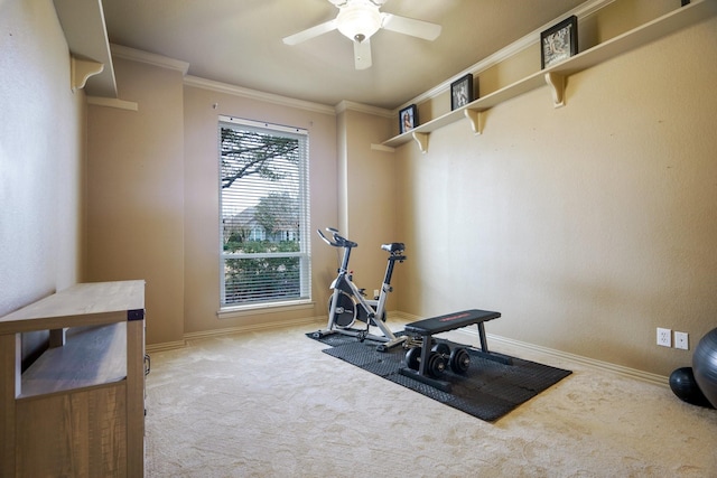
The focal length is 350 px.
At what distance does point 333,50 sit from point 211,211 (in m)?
2.14

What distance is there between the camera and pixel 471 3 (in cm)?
275

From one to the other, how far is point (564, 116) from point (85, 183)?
425cm

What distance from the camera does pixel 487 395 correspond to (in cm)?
233

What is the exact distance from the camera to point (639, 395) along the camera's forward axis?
7.55 feet

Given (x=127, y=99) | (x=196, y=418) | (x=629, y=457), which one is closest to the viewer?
(x=629, y=457)

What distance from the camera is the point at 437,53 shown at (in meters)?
3.48

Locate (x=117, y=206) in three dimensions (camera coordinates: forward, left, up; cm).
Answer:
(325, 224, 30)

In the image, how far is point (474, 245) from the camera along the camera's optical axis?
385 cm

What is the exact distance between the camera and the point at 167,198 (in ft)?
11.5

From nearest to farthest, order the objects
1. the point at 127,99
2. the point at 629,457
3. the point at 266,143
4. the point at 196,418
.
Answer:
the point at 629,457
the point at 196,418
the point at 127,99
the point at 266,143

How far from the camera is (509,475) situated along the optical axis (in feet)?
5.10

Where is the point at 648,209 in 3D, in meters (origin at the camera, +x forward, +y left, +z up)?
(2.54, -2.10, 0.21)

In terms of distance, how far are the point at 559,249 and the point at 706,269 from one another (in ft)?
3.12

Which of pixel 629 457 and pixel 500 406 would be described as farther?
pixel 500 406

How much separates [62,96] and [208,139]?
1676 mm

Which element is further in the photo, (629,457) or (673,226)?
(673,226)

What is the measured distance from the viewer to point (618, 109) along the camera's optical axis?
106 inches

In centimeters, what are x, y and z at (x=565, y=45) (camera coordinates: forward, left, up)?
(287, -169, 159)

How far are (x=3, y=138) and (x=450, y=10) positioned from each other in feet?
9.71

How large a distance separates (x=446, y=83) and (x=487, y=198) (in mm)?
1506

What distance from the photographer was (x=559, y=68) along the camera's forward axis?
9.50 ft

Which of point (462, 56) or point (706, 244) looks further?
point (462, 56)
